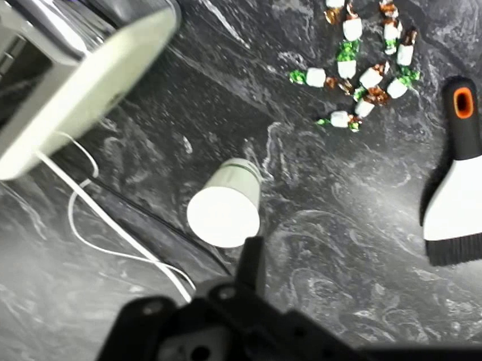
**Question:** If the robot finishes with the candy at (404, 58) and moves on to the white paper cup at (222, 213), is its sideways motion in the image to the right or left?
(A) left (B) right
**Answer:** A

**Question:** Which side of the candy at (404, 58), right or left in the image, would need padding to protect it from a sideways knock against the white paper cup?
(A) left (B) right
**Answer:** A

